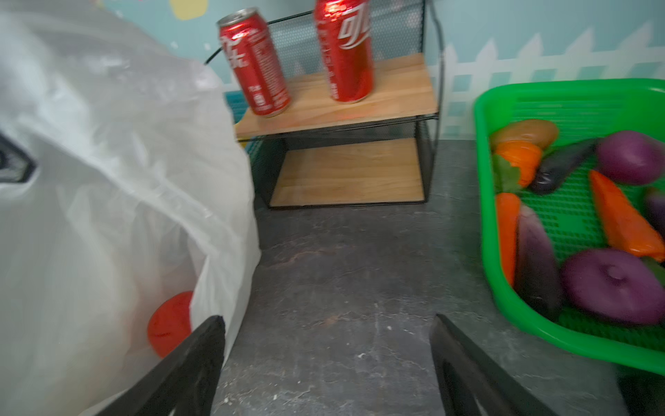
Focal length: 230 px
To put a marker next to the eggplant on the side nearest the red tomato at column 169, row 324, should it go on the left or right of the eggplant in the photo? Left.
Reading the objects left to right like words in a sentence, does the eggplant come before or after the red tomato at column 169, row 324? After.
